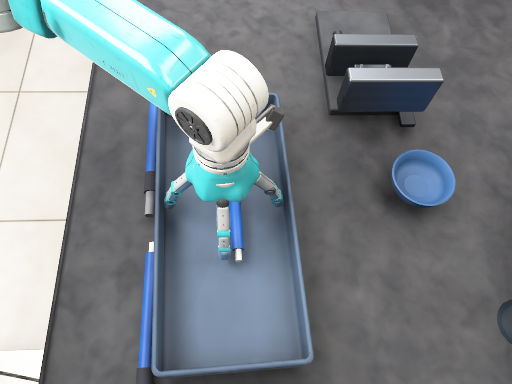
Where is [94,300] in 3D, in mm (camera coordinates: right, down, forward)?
(-205, 138, 539)

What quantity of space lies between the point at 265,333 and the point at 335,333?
8.9 cm

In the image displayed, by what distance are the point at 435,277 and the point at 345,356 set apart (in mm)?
166

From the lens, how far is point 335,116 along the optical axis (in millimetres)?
683

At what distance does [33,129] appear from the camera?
5.259ft

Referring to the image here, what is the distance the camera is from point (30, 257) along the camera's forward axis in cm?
138.8

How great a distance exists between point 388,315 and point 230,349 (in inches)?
8.15

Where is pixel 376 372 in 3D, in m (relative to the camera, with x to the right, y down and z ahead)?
(0.147, 0.220, 0.517)

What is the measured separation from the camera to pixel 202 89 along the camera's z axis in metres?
0.347

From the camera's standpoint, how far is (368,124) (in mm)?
679

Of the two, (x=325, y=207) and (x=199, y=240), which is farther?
(x=325, y=207)

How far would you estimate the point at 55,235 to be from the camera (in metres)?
1.425

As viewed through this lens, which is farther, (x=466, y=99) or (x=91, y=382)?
(x=466, y=99)

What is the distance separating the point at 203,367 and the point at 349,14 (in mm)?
631

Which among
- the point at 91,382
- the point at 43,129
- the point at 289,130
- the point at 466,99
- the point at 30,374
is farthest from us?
the point at 43,129

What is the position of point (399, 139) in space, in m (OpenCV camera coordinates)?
(0.226, -0.083, 0.669)

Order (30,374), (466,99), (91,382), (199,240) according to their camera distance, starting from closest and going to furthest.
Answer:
(91,382)
(199,240)
(466,99)
(30,374)

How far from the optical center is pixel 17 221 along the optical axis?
1.440 metres

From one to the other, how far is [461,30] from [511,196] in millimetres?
338

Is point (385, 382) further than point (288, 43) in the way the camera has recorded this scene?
No

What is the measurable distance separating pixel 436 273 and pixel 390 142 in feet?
0.693

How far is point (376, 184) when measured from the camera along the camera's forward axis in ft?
2.071

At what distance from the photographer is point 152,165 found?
610 mm
